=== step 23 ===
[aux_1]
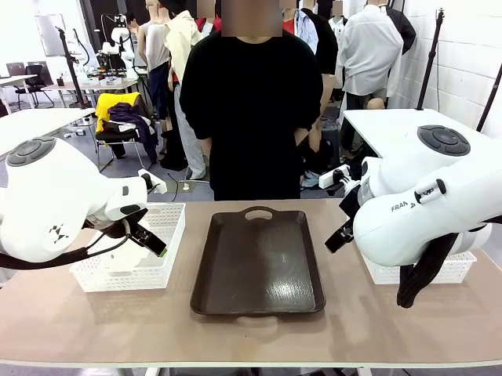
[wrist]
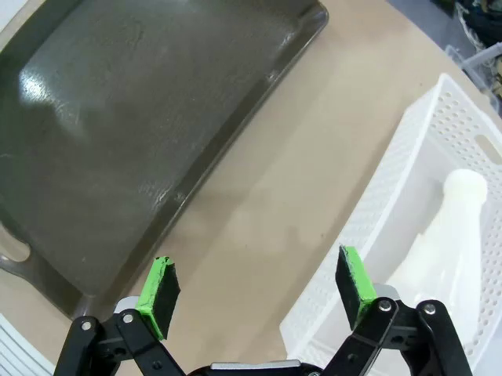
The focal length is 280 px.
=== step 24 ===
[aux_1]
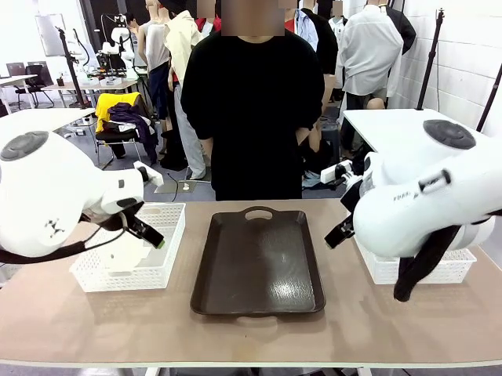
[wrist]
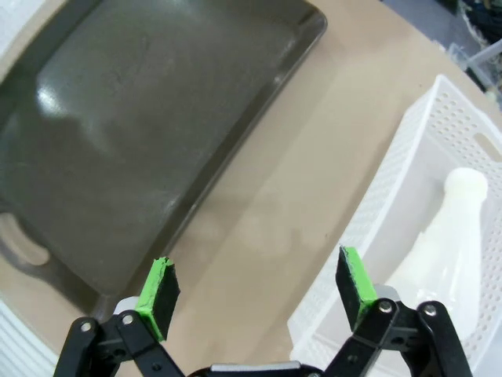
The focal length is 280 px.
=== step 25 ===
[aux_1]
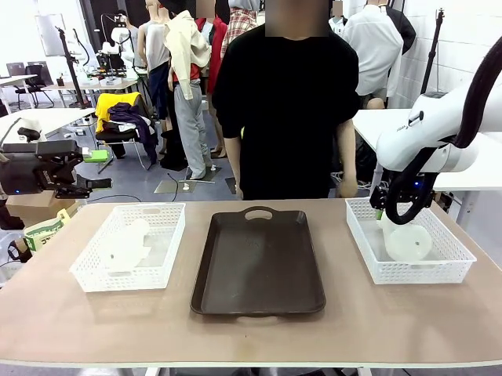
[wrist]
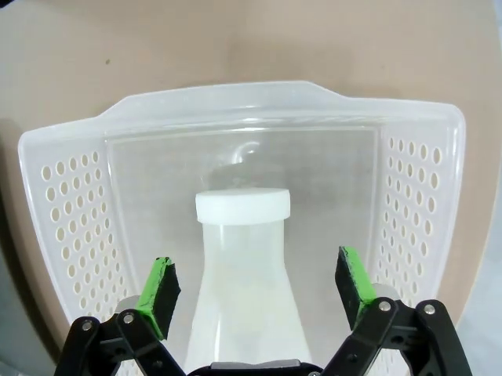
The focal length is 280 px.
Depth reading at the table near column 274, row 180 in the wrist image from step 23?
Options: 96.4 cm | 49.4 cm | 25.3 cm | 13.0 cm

25.3 cm

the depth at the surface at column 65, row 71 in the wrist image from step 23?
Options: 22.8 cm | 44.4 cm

22.8 cm

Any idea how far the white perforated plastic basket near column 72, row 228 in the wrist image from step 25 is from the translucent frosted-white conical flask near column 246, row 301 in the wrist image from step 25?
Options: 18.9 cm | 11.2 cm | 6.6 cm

11.2 cm

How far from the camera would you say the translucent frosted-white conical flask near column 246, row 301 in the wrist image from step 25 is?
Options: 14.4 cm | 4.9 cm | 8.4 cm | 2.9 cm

14.4 cm

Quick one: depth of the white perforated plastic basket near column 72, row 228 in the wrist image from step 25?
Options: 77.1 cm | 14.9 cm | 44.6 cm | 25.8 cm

14.9 cm

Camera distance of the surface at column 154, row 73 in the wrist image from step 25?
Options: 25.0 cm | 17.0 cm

17.0 cm

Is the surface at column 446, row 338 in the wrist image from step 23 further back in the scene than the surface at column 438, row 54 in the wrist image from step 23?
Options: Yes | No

No

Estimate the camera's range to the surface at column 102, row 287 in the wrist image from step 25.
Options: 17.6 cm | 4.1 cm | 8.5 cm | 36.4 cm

17.6 cm

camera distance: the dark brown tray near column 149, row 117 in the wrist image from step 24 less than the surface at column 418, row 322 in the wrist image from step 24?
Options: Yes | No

No

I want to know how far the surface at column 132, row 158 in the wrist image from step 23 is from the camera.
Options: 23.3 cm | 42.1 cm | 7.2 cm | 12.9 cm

23.3 cm

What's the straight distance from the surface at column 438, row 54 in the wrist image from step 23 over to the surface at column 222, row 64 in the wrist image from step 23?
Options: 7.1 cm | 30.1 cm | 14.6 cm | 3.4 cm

30.1 cm

